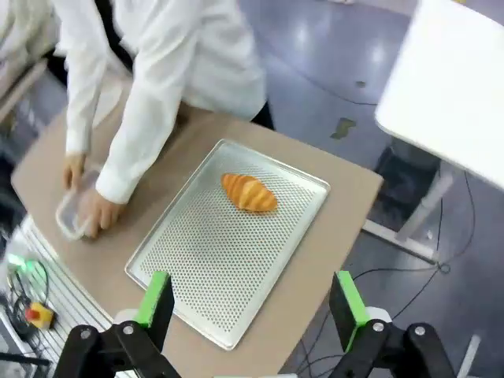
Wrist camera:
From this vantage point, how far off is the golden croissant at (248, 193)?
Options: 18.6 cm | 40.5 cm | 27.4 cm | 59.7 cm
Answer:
59.7 cm
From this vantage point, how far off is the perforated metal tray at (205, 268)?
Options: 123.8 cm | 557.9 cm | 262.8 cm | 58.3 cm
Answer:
58.3 cm
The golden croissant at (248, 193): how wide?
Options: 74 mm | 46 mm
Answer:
74 mm
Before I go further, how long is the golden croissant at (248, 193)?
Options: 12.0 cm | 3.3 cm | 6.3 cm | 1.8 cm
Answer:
12.0 cm
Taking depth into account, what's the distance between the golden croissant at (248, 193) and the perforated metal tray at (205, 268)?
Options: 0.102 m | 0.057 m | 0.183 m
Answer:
0.183 m
